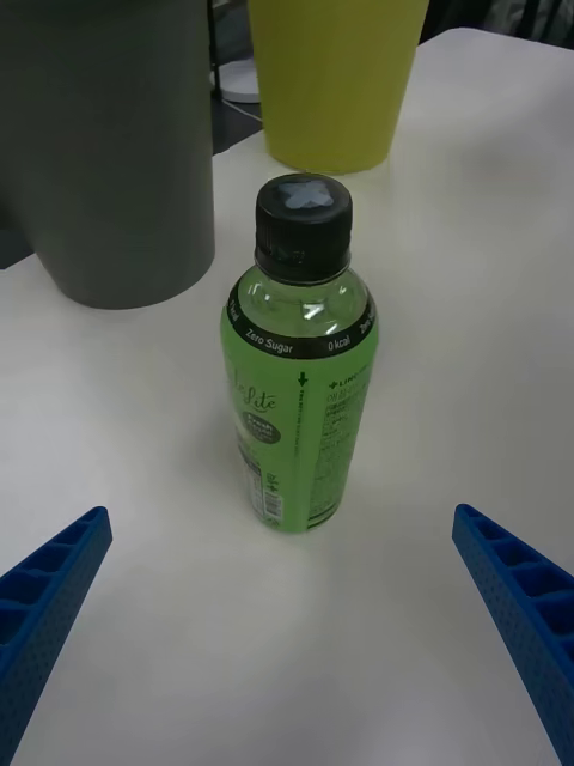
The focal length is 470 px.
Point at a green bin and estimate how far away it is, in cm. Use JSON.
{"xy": [335, 84], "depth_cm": 46.5}
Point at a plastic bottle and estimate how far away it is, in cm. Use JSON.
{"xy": [299, 382], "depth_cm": 16.8}
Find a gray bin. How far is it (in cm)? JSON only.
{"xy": [120, 154], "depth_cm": 30.7}
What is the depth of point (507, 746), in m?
0.226
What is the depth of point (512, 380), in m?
0.364
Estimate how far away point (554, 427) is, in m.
0.337
